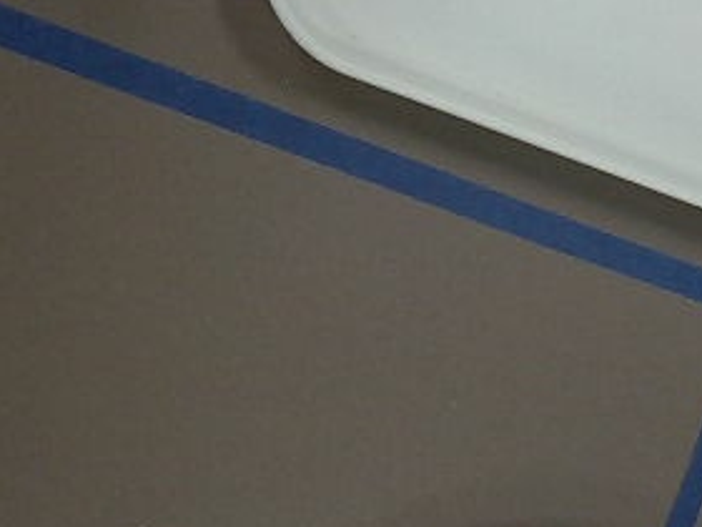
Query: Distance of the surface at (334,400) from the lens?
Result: 328 mm
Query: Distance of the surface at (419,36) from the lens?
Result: 319 mm
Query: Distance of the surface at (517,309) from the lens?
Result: 339 mm
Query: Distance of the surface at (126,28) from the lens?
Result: 303 mm
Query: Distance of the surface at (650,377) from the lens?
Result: 353 mm
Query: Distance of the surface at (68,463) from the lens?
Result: 311 mm
